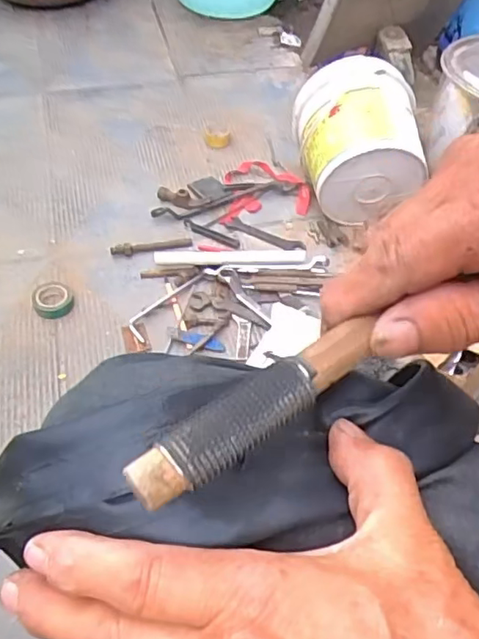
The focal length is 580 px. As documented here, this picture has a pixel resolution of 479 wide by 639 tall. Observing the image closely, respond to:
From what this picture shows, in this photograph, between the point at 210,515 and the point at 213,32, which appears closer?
the point at 210,515

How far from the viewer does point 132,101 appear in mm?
1163

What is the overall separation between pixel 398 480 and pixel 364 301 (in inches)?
2.40

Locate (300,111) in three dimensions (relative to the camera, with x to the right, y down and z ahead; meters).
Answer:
(0.099, -0.337, 0.944)

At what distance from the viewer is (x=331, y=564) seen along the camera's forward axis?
0.176 metres

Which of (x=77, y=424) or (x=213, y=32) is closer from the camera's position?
(x=77, y=424)

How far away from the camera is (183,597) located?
0.568 ft

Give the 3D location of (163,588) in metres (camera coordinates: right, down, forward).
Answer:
(-0.022, 0.079, 0.174)

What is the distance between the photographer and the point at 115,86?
1179 millimetres

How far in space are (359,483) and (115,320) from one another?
0.664 meters

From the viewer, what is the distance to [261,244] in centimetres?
94.8

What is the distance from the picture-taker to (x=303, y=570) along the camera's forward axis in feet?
0.563

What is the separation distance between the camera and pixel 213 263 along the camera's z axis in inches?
34.43

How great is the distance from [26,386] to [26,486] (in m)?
0.586

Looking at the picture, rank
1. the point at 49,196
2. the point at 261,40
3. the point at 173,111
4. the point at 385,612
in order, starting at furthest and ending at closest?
the point at 261,40 → the point at 173,111 → the point at 49,196 → the point at 385,612

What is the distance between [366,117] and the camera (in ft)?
2.793

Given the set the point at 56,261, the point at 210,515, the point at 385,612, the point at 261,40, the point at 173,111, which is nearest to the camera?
the point at 385,612

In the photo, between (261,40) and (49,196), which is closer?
(49,196)

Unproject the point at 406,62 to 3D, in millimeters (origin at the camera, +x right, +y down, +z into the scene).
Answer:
(342, -528, 1194)

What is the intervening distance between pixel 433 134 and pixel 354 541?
859 millimetres

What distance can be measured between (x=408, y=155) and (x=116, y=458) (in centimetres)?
78.5

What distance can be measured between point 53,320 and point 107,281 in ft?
0.334

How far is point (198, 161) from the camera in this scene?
107.4 centimetres
